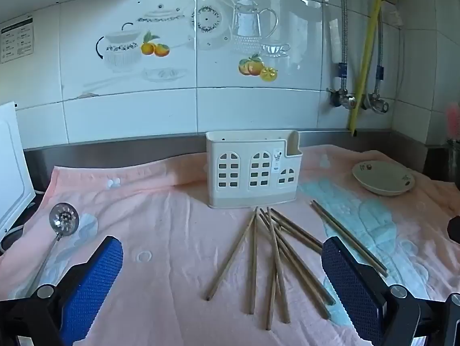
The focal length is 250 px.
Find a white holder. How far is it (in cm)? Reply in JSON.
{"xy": [252, 171], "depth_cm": 47.1}
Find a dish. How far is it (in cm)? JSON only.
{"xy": [382, 180], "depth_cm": 57.8}
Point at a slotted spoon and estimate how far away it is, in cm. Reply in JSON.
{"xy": [60, 226], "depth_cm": 38.4}
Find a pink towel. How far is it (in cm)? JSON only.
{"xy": [159, 331], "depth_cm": 24.1}
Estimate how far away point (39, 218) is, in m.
0.383
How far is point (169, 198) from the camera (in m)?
0.522
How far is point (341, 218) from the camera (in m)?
0.454
